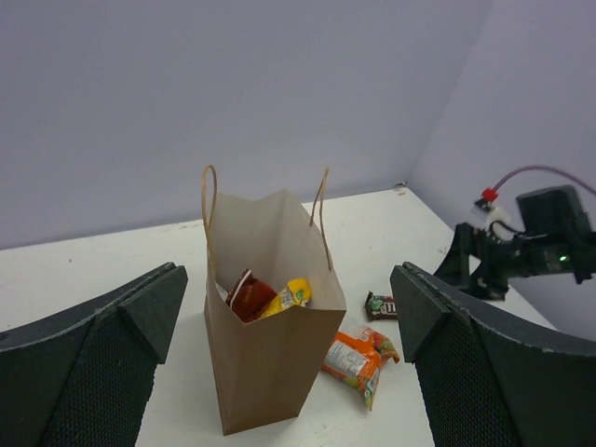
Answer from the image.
From the look of it, the yellow packet @ (287, 296) is 48 centimeters from the camera.
The red packet @ (247, 297) is at a depth of 46 centimeters.
Out of the surface at (197, 129) and the surface at (63, 427), the one further from the camera is the surface at (197, 129).
The estimated depth of the surface at (246, 367) from the camera is 39 centimeters.
